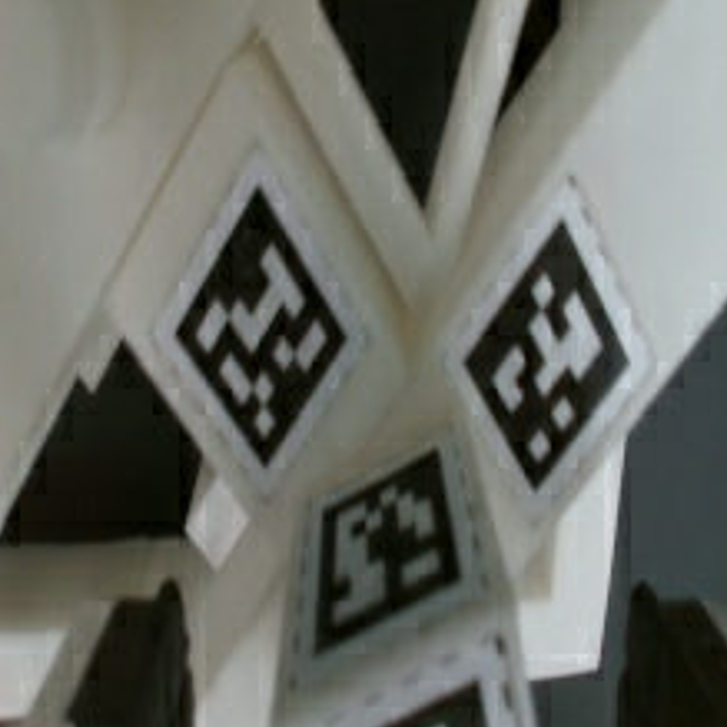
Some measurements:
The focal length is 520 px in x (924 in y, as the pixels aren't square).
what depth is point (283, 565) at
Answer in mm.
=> approximately 96 mm
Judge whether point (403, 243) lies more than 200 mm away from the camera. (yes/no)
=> no
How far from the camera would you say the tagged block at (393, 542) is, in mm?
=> approximately 76 mm
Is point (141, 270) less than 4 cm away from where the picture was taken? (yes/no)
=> no
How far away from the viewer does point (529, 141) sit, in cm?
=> approximately 8.7 cm
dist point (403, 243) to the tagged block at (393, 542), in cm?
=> approximately 3.0 cm
